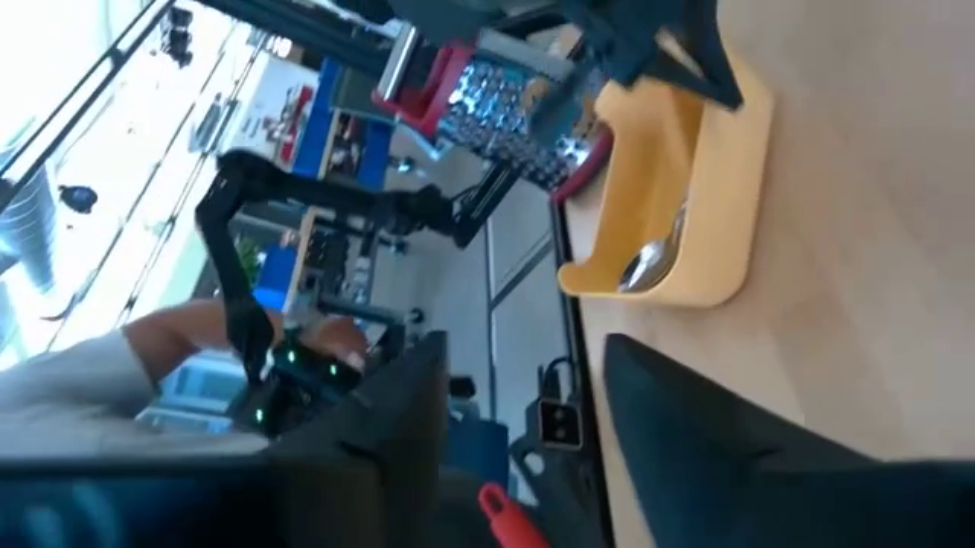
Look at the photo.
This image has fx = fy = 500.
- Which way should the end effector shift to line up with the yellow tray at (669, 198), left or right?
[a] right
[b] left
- a
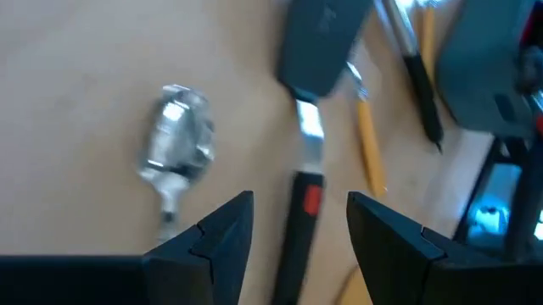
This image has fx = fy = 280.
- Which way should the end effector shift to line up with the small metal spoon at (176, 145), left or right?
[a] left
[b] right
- a
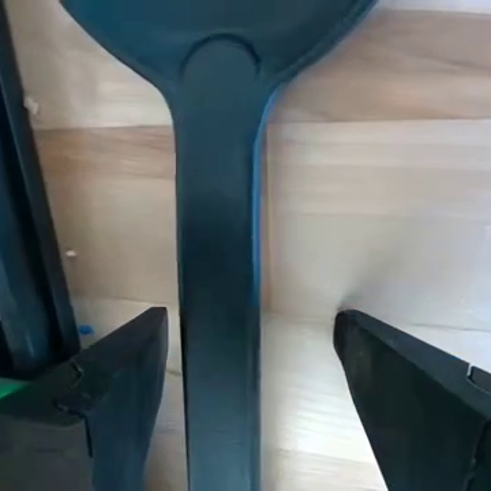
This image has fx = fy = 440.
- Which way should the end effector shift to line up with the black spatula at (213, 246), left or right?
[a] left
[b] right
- a
